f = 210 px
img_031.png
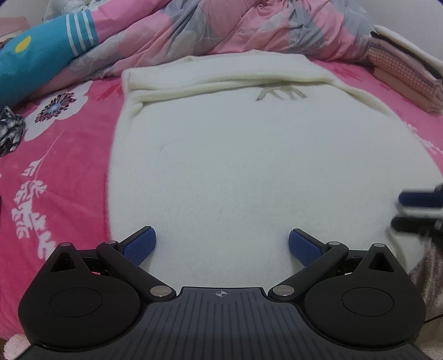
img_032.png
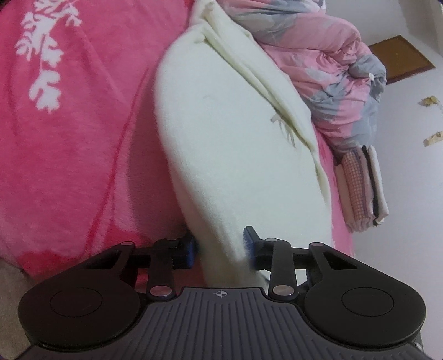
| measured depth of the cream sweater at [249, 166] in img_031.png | 193 millimetres |
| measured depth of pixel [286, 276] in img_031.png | 127 millimetres |
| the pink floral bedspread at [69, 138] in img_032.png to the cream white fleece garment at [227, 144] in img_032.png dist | 151 millimetres |
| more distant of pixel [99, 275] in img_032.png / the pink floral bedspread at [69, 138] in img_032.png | The pink floral bedspread at [69, 138] in img_032.png |
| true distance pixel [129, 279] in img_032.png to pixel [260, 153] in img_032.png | 223 millimetres |
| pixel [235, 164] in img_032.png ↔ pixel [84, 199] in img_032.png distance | 149 millimetres |
